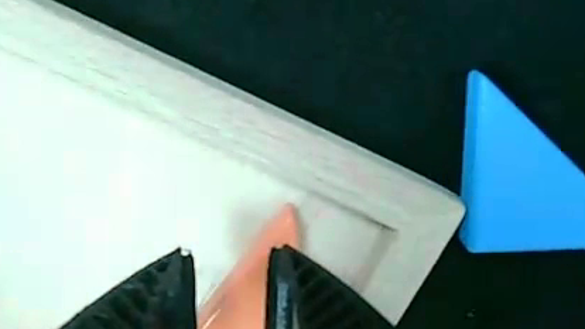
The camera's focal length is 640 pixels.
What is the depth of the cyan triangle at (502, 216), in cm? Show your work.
True size ~ 2.4 cm
Edges: (469, 250), (564, 155)
Apparent size = sqrt((564 - 469)**2 + (250 - 155)**2) = 134 px
Depth = focal length * true size / apparent size = 640 * 2.4 / 134 = 11.5 cm
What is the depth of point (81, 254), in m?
0.134
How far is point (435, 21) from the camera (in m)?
0.118
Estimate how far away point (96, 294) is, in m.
0.137
